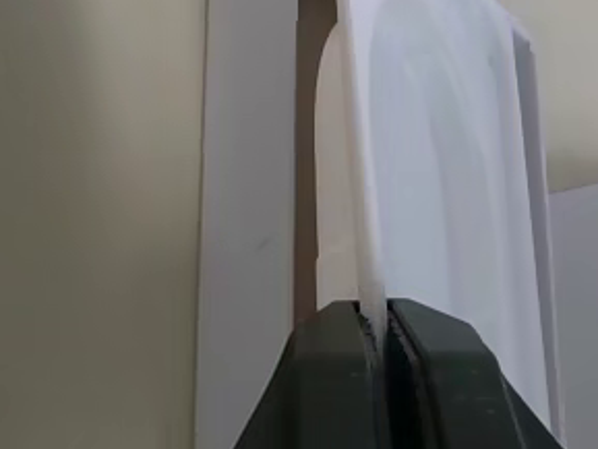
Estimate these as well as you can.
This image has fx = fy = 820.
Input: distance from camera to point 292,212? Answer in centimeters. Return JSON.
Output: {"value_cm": 13.0}
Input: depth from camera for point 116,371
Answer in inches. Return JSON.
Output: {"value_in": 4.8}
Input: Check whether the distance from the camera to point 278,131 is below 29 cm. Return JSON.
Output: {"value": true}
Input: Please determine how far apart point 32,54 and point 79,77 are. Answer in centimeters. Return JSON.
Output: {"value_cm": 0.8}
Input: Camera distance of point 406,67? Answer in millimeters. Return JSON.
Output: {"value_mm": 154}
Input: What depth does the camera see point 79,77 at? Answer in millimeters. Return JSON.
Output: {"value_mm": 125}
